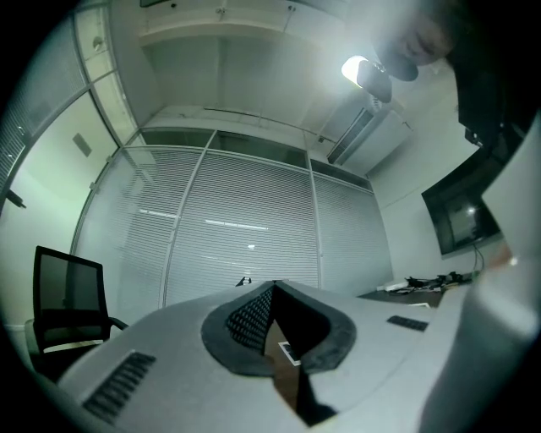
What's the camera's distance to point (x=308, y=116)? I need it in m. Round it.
1.8
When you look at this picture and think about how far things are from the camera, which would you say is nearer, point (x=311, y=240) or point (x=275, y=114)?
point (x=311, y=240)
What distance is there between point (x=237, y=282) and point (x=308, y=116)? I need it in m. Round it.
2.5
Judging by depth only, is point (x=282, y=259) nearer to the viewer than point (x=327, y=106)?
yes
